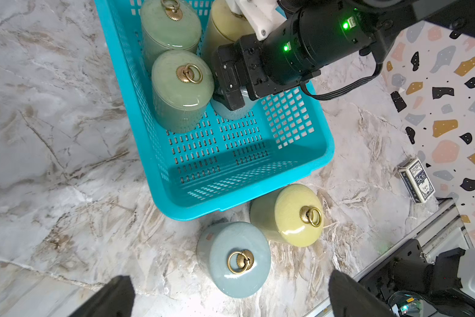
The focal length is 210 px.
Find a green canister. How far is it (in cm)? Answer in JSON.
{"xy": [170, 20], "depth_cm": 26.2}
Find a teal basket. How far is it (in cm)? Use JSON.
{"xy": [213, 167], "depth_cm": 34.1}
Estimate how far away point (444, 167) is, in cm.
56.2
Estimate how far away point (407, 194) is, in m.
0.51
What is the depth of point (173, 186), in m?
0.30
